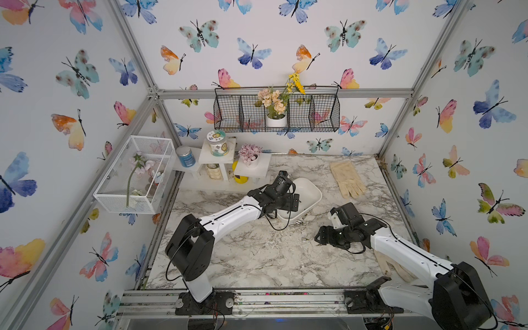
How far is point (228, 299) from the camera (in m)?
0.760
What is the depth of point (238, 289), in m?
0.797
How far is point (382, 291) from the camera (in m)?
0.629
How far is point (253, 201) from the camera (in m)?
0.605
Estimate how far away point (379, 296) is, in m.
0.645
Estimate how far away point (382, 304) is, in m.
0.642
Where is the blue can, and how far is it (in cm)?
(187, 158), 92.1 cm
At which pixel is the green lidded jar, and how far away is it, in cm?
(219, 145), 86.2 cm
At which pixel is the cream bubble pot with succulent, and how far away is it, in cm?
(214, 170), 105.2 cm
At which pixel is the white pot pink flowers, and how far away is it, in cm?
(249, 153), 88.5 cm
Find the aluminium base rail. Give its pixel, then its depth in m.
(290, 302), 0.764 m
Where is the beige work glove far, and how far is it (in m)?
(348, 181), 1.100 m
